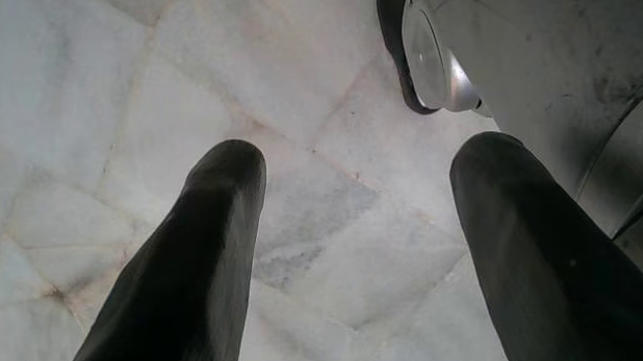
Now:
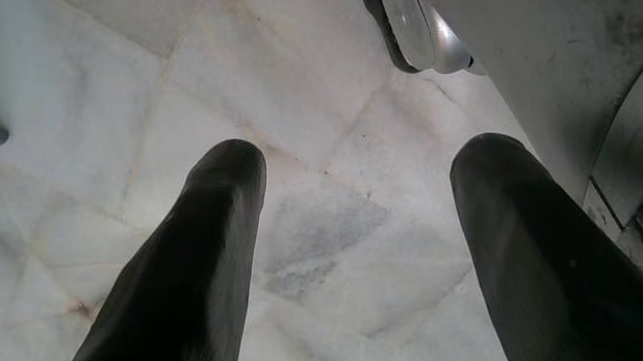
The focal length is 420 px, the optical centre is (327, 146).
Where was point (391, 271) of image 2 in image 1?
[379, 257]
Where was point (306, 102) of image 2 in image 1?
[294, 76]
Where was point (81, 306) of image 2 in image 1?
[56, 291]
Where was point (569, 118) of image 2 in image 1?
on the gripper
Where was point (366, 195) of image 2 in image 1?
[355, 175]
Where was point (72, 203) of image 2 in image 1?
[49, 179]
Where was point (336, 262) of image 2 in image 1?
[323, 247]
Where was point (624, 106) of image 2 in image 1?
moved
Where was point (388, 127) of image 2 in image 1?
[378, 104]
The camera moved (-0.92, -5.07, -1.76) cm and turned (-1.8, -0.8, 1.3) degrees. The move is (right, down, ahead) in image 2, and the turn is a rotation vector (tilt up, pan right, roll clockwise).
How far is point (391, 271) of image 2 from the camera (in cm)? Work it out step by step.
Same point in image 1: (379, 257)
Lens distortion: small
With the camera's turn undone = (379, 257) rotated by (1.8, 0.8, -1.3) degrees = (387, 242)
Parallax in y = 242 − 271 = -29 px
Pixels from centre = 242 − 146 = 96 px
Depth = (focal length × move down − pixels from centre × move ahead) ÷ parallax = (420 × (-5.07) − 96 × (-1.76)) ÷ (-29) = (-2129.4 − (-168.96)) ÷ (-29) = -1960.44 ÷ (-29) = 67.6 cm
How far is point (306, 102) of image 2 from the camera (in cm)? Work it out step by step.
Same point in image 1: (294, 76)
Lens distortion: small
With the camera's turn undone = (294, 76) rotated by (1.8, 0.8, -1.3) degrees = (298, 63)
Parallax in y = 63 − 102 = -39 px
Pixels from centre = 63 − 146 = -83 px
Depth = (focal length × move down − pixels from centre × move ahead) ÷ parallax = (420 × (-5.07) − (-83) × (-1.76)) ÷ (-39) = (-2129.4 − 146.08) ÷ (-39) = -2275.48 ÷ (-39) = 58.3 cm
